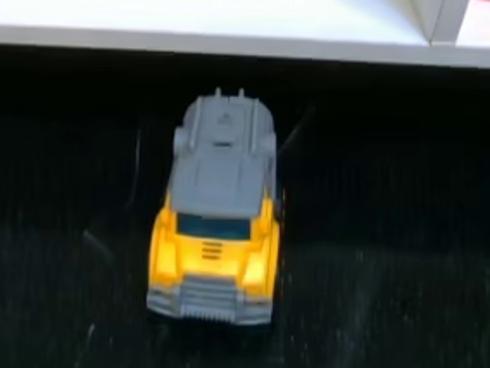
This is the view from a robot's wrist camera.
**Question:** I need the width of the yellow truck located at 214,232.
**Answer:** That'd be about 5.3 centimetres.

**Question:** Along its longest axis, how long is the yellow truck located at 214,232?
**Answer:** Roughly 10.9 centimetres.

